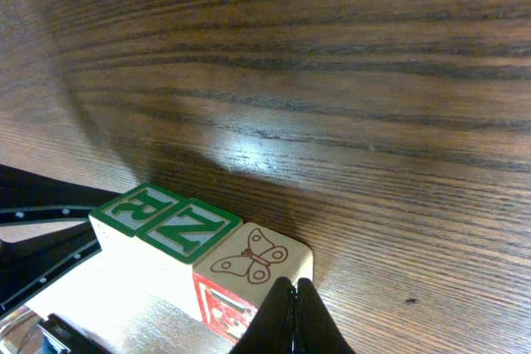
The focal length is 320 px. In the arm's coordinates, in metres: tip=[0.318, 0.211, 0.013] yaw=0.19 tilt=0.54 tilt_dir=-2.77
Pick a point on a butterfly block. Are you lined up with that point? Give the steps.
Butterfly block: pixel (260, 256)
Where the gripper would land: (323, 248)
Offset right in the image ≈ -0.017 m
Offset up in the image ≈ -0.001 m
Image right, in the arm's axes = (cos(yaw), sin(yaw)) = (cos(0.19), sin(0.19)) = (0.982, 0.189)
Image up, in the arm's axes = (-sin(yaw), cos(yaw)) = (-0.189, 0.982)
Move = offset right × image right + offset up × image up = -0.017 × (0.982, 0.189) + (-0.001) × (-0.189, 0.982) = (-0.017, -0.004) m
Target = tip + move = (0.318, 0.211) + (-0.017, -0.004) = (0.301, 0.207) m
Length of the move = √((-0.017)² + (-0.004)²) = 0.017 m
Lined up (within 0.02 m)? 0.017 < 0.02, so yes
